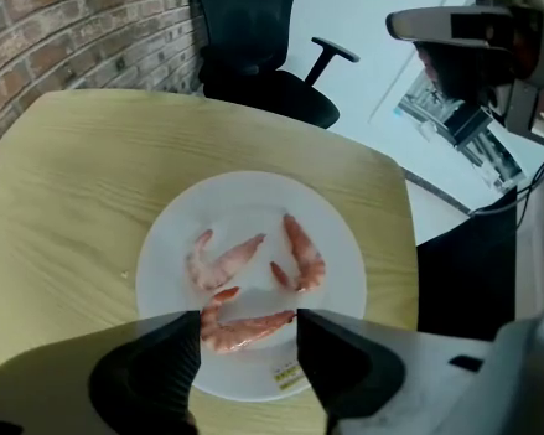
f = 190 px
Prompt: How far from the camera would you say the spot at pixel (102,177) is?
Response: About 12.4 cm.

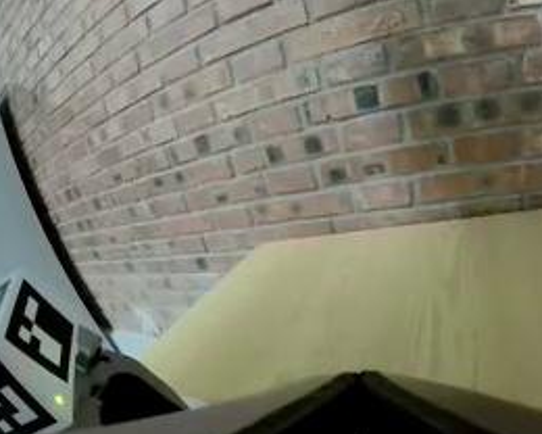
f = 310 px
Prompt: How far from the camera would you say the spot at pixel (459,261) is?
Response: About 37.3 cm.

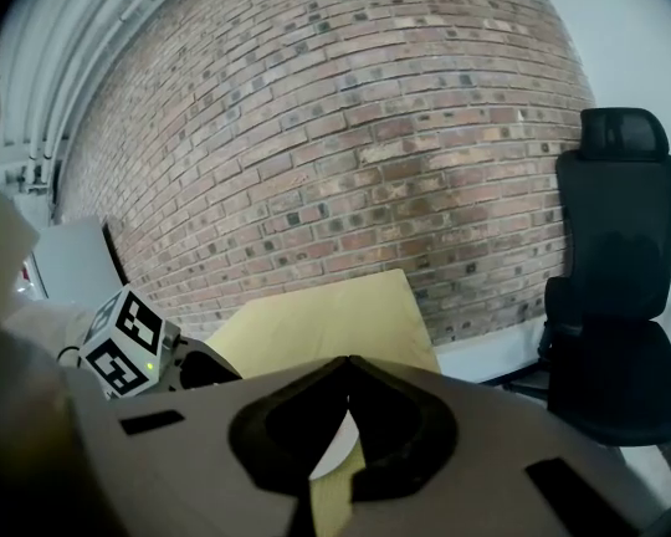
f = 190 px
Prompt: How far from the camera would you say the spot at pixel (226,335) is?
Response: About 51.3 cm.

